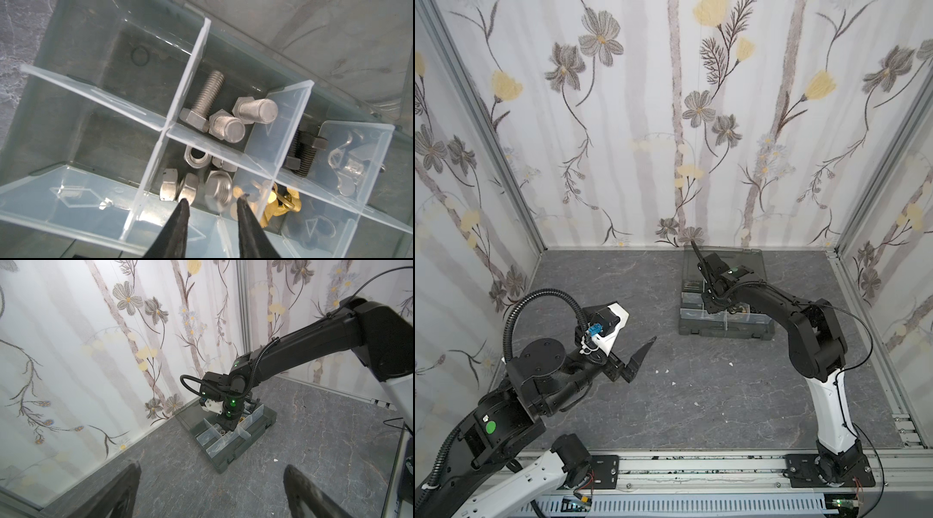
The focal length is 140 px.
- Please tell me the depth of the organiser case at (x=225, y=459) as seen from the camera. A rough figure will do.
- 0.46 m
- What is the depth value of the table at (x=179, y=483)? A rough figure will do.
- 0.47 m
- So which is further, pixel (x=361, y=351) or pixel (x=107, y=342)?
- pixel (x=107, y=342)
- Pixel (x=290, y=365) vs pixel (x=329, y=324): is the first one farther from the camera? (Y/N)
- Y
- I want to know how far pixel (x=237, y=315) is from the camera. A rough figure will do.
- 0.90 m
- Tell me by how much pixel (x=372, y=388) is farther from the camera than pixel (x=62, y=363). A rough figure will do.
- 0.14 m
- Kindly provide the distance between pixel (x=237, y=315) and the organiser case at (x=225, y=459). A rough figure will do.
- 0.78 m
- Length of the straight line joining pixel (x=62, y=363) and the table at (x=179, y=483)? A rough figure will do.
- 0.53 m
